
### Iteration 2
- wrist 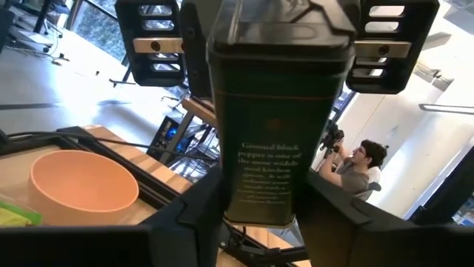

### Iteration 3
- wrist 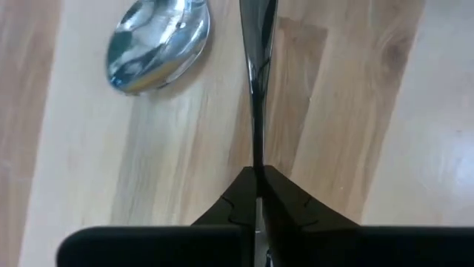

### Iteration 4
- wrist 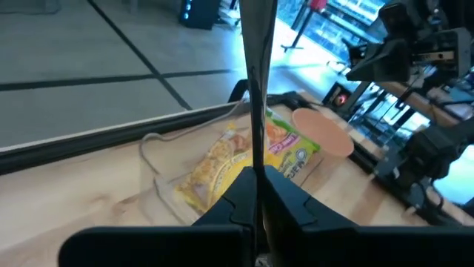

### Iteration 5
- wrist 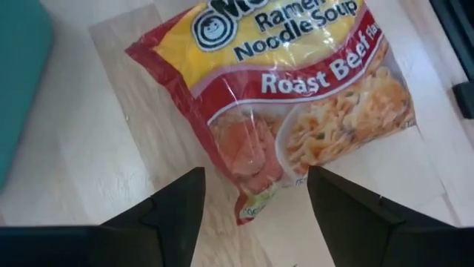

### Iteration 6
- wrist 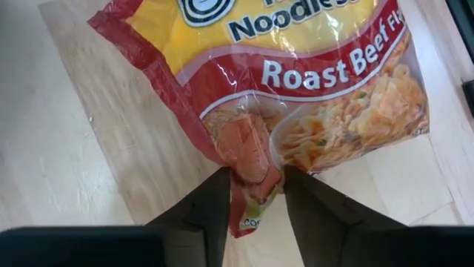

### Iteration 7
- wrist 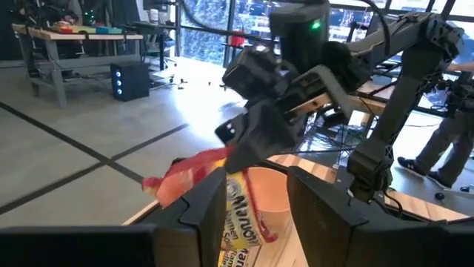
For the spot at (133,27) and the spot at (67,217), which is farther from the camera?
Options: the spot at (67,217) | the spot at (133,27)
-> the spot at (133,27)
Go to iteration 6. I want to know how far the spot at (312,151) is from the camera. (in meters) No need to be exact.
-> 0.1m
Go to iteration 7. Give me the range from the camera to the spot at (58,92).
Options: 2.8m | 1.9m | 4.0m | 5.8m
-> 2.8m
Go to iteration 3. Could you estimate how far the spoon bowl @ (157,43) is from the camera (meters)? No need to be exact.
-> 0.1m
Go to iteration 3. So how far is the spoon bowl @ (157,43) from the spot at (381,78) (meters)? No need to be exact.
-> 0.1m
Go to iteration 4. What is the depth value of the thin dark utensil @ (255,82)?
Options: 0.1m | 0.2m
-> 0.1m
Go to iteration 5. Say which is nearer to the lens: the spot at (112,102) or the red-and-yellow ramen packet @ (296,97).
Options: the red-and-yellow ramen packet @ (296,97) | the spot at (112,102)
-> the red-and-yellow ramen packet @ (296,97)
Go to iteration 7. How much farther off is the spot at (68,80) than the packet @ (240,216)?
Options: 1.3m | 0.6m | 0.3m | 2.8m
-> 2.8m
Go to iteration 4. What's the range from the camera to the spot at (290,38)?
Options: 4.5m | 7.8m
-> 4.5m
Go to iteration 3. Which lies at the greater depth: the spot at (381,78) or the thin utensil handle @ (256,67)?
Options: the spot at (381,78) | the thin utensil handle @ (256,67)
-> the spot at (381,78)
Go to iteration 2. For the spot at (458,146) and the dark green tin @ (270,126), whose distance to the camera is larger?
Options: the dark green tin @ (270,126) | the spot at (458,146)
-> the spot at (458,146)
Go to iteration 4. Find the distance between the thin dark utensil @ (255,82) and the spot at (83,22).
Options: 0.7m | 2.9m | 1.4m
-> 2.9m
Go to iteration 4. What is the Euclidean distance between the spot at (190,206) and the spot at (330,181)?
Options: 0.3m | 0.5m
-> 0.3m
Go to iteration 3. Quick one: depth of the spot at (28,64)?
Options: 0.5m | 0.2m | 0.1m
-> 0.1m
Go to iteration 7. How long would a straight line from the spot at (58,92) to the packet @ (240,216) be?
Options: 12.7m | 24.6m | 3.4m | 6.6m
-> 3.4m
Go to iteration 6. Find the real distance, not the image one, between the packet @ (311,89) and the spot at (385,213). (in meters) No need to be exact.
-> 0.1m
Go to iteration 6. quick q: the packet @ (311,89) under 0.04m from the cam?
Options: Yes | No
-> No
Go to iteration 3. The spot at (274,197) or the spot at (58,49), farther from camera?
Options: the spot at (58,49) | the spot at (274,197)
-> the spot at (58,49)
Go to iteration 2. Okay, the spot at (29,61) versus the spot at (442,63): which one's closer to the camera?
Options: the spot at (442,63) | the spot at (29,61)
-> the spot at (29,61)
